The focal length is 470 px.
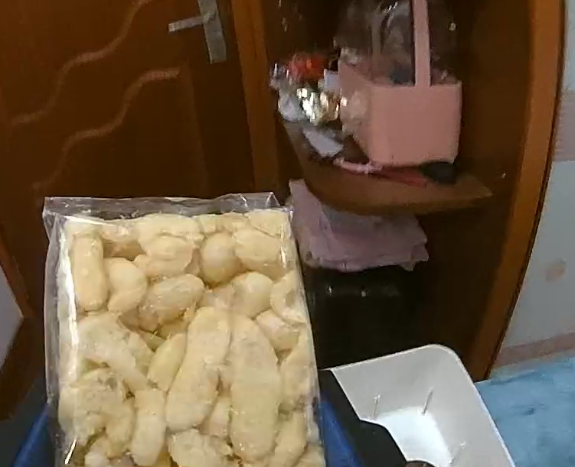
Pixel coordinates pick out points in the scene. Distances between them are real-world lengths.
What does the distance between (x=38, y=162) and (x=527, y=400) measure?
1.29 meters

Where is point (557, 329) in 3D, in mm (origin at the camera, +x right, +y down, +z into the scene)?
(602, 191, 896)

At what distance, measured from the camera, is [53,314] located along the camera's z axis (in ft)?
0.30

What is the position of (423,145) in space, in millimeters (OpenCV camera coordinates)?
(243, -153, 800)

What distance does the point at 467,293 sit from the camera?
872 millimetres

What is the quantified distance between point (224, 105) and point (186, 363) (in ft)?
3.87

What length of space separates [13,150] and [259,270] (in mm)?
1326

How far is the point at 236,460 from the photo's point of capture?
87 mm

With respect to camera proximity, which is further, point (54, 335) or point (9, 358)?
point (9, 358)

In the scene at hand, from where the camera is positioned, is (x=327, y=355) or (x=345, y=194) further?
(x=327, y=355)

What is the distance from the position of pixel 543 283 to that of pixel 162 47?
1.01m

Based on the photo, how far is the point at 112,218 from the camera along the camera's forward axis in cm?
10.8

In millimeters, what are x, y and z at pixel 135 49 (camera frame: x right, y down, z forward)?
(-362, -473, 1084)

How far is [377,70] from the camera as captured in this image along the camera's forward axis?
29.86 inches

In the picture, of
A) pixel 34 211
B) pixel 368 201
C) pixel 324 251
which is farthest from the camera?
pixel 34 211

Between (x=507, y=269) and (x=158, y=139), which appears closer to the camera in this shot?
(x=507, y=269)

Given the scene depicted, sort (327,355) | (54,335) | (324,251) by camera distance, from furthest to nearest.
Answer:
(327,355) → (324,251) → (54,335)

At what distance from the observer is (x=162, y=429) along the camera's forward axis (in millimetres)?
84

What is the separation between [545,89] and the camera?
57.8cm

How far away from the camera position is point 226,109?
1.21 m

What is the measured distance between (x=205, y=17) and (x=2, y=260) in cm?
99.6

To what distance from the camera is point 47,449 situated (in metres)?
0.08

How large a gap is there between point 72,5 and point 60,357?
118.1 centimetres
